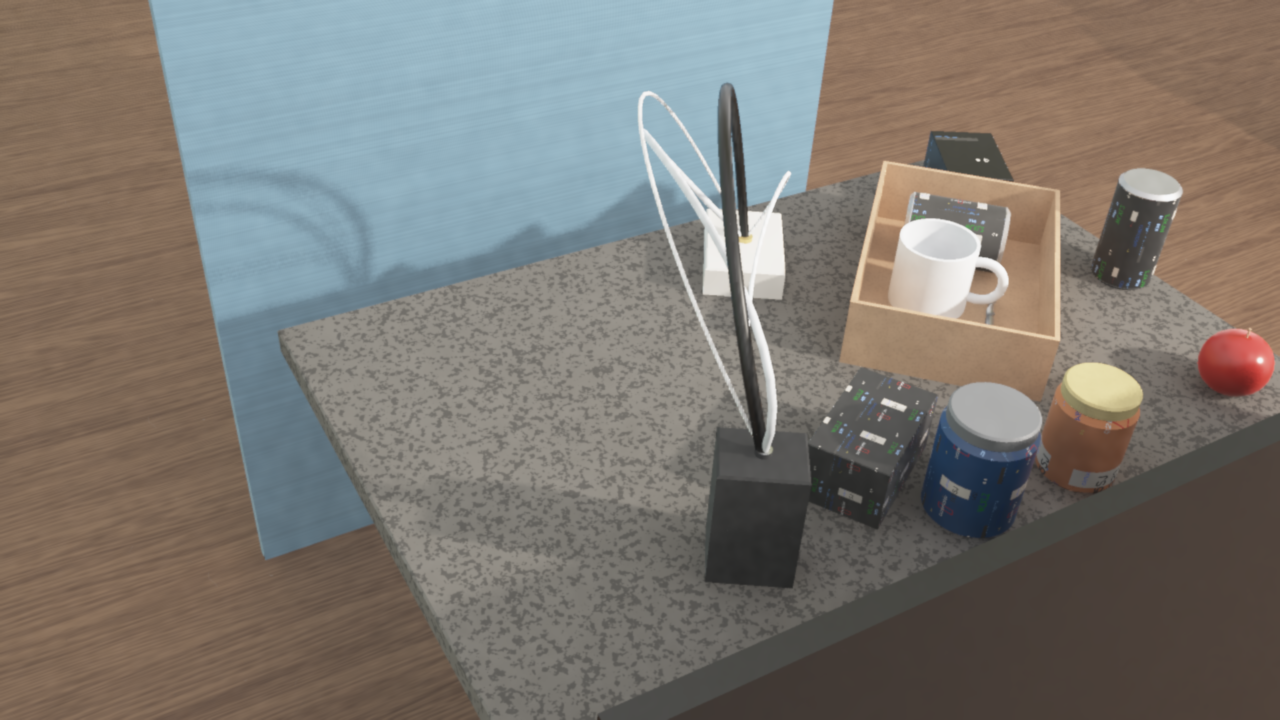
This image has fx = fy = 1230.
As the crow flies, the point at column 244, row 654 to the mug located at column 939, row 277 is 1.09 m.
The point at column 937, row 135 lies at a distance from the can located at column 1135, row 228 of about 0.28 m.
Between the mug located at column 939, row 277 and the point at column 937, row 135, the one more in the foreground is the mug located at column 939, row 277.
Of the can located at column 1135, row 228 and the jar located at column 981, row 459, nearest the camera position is the jar.
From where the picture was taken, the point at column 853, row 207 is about 1.50 m away.
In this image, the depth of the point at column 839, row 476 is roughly 1.05 m.
